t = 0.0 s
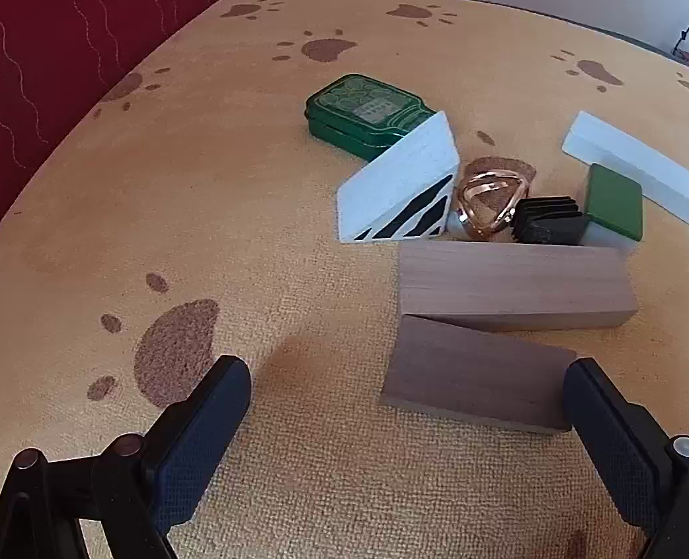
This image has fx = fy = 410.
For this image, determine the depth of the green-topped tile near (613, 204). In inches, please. About 5.7 in.
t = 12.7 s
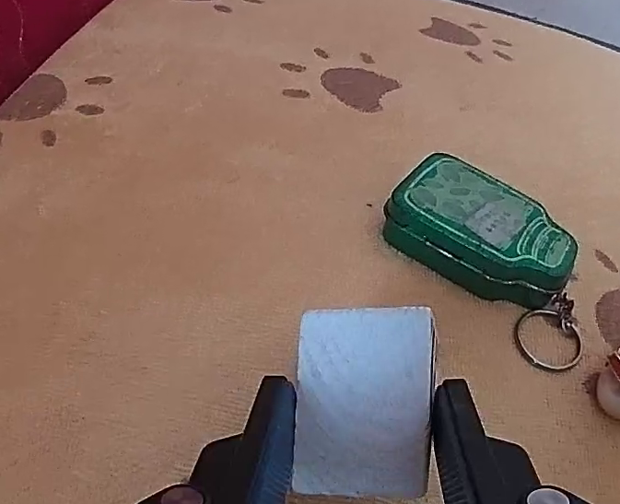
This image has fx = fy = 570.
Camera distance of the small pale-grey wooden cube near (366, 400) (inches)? About 4.6 in.
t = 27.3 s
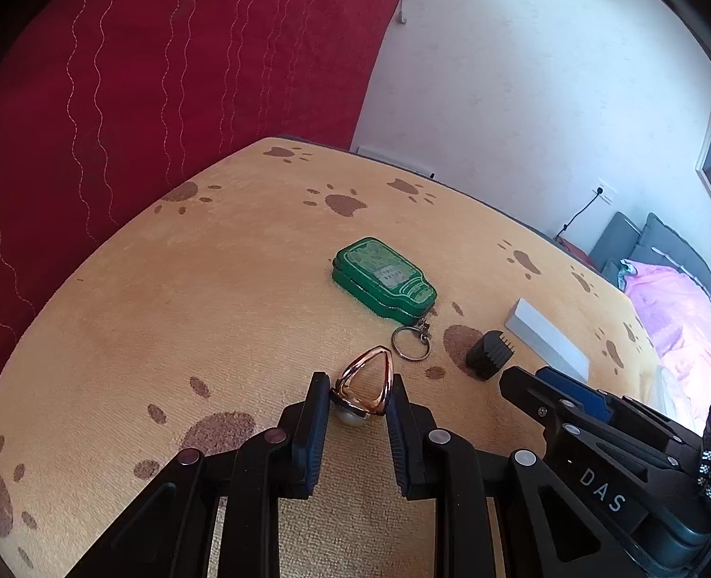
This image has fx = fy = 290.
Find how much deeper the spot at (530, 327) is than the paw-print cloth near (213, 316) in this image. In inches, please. About 1.8 in.
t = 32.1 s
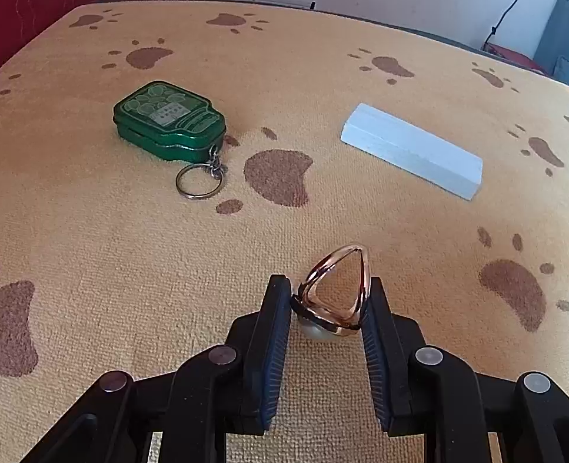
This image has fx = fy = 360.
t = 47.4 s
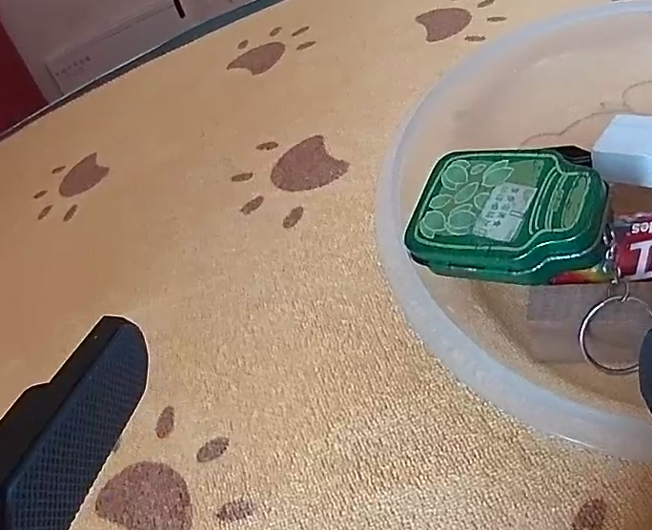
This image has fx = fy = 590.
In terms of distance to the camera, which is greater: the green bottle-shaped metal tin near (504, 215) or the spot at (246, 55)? The spot at (246, 55).
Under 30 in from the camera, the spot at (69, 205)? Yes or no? Yes.
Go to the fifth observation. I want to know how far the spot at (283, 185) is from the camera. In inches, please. About 11.5 in.
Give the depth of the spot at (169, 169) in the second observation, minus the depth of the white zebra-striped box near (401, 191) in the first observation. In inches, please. 2.7 in.
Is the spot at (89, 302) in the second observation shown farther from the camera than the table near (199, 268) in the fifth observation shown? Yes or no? No.
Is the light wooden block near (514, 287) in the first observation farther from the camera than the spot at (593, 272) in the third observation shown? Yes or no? No.
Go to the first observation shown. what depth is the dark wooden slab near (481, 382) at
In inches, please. About 4.6 in.
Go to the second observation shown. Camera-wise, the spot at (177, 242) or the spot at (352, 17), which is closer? The spot at (177, 242).
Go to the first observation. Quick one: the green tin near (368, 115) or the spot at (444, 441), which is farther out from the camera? The green tin near (368, 115).
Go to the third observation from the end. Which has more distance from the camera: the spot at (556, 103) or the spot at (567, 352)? The spot at (556, 103).
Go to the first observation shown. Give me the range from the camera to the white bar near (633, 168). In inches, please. About 6.6 in.
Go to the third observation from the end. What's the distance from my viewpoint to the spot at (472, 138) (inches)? About 47.7 in.
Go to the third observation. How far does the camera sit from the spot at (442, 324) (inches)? About 7.3 in.
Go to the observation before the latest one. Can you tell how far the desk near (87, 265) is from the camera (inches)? About 5.6 in.
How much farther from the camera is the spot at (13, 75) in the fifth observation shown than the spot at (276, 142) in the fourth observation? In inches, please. 40.8 in.
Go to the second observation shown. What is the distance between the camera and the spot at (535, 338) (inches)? About 6.9 in.
